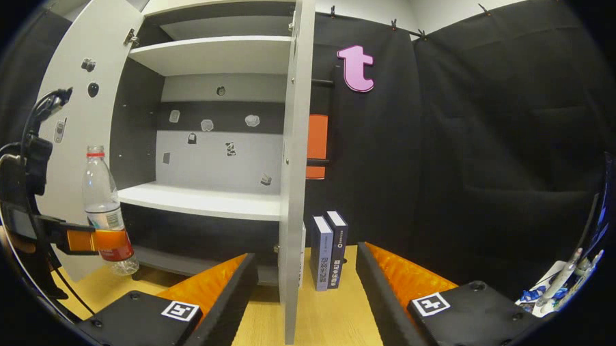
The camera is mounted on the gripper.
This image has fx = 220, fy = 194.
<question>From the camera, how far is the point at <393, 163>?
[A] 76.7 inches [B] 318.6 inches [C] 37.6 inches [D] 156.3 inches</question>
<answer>[C]</answer>
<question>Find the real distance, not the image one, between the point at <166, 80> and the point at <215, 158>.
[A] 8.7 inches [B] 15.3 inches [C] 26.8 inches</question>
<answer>[B]</answer>
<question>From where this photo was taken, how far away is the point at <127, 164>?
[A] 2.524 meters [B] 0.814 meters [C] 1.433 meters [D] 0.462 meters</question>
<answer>[D]</answer>
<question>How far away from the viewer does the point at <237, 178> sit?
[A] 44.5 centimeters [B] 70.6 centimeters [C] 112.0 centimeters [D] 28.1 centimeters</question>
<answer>[B]</answer>
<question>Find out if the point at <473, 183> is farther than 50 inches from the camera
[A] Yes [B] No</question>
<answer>[B]</answer>
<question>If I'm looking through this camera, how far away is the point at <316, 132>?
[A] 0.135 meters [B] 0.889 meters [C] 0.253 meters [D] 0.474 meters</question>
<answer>[B]</answer>
